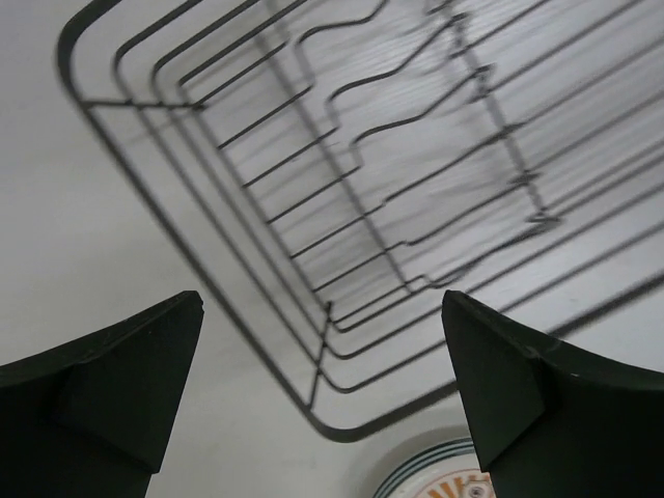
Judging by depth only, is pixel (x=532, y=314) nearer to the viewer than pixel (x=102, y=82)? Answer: No.
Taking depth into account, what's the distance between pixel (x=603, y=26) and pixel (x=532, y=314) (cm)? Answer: 21.7 cm.
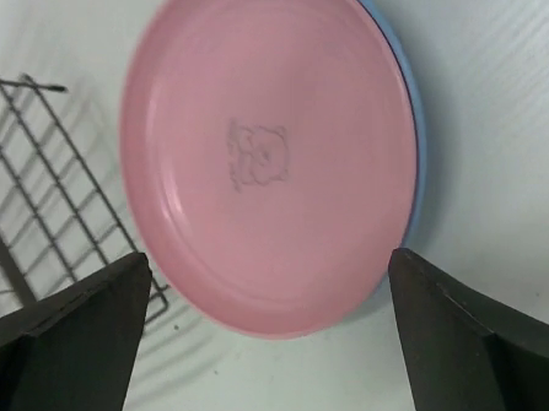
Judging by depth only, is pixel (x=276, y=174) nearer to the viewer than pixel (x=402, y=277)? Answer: No.
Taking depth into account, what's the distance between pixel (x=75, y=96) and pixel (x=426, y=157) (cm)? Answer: 31.2 cm.
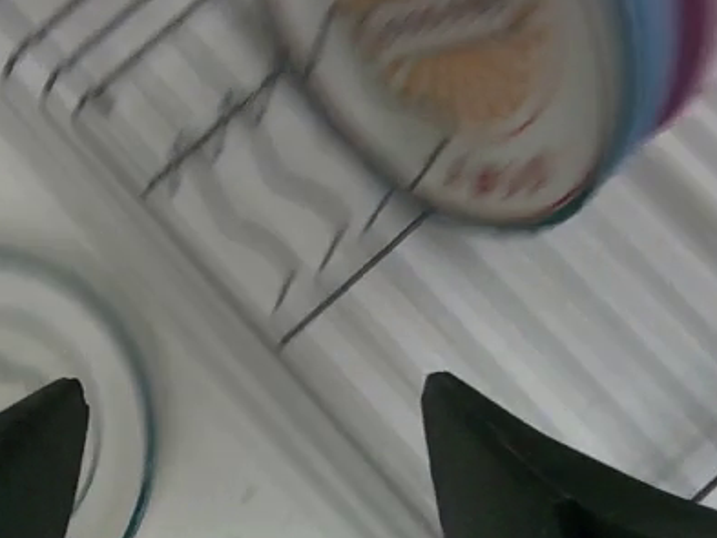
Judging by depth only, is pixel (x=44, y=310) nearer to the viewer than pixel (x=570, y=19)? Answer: No.
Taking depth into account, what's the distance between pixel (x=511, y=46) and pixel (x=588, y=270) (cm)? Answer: 15.3 cm.
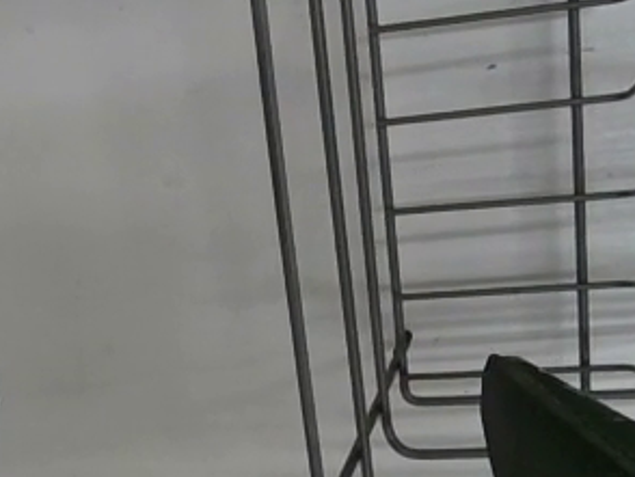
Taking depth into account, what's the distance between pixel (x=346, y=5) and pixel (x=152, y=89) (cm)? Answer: 7.7 cm.
